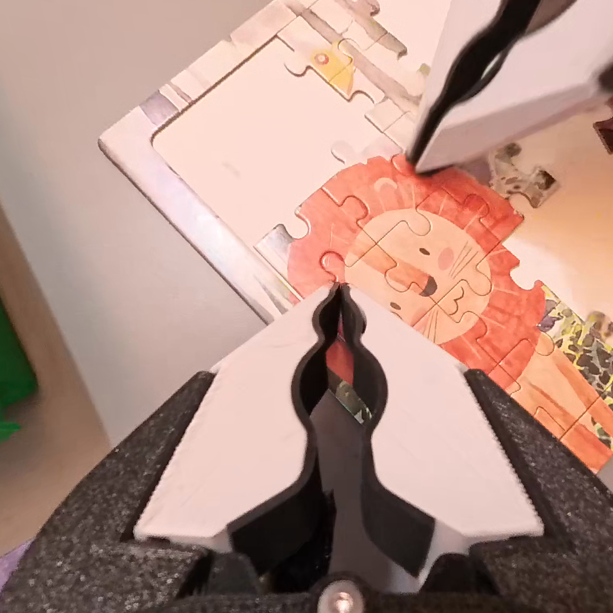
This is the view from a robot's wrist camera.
Measure how far the spot at pixel column 584, row 77 and the spot at pixel column 439, row 226 are from each other. (Unit: centimeters) 6.5 cm
Order the spot at pixel column 122, row 543 and the spot at pixel column 439, row 226 by distance to the camera: which is closest? the spot at pixel column 122, row 543
Tell me the distance from the viewpoint to the spot at pixel column 204, row 317. (Unit: centimeters) 16.1 cm
Compare the depth of the spot at pixel column 584, row 77 and the spot at pixel column 243, row 227; which is closer to the camera? the spot at pixel column 584, row 77
What distance separates the spot at pixel column 431, row 249 from the camera, in centimeters? 15.8 cm
From this vantage point, how far off is the spot at pixel column 537, row 271, in centimeters? 15.2 cm
